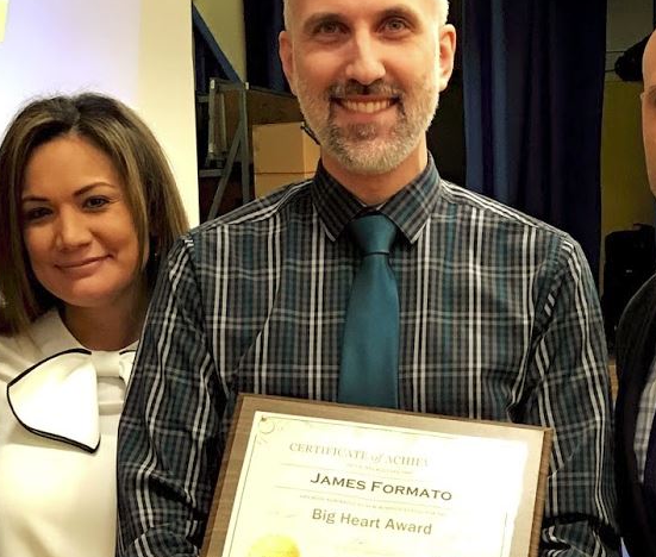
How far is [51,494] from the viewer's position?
5.77 feet

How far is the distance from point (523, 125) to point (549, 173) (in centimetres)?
20

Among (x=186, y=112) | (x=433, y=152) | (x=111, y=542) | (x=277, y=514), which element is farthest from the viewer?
(x=433, y=152)

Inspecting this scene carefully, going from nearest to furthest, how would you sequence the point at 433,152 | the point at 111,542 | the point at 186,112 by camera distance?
the point at 111,542 → the point at 186,112 → the point at 433,152

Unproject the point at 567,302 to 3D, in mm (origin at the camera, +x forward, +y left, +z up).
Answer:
(1534, -300, -31)

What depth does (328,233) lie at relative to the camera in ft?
5.26

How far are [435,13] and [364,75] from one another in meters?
0.14

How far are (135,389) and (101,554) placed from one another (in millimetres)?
297

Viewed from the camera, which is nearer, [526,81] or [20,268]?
[20,268]

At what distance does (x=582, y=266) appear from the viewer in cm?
157

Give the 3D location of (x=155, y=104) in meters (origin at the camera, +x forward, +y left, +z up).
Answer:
(3.97, 0.55, 0.56)

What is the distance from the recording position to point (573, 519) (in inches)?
58.0

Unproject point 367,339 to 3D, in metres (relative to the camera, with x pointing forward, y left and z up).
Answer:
(1.52, -0.05, -0.08)

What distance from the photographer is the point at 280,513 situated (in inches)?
55.5

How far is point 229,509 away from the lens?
55.8 inches

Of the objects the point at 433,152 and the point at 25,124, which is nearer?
the point at 25,124

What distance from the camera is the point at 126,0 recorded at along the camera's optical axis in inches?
152

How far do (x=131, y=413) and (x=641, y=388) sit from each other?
2.37ft

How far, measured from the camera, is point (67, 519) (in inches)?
68.7

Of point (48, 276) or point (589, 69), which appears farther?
point (589, 69)

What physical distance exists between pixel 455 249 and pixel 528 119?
10.3 feet

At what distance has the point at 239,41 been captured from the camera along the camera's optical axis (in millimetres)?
4844

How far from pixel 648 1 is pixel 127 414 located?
4.17 meters
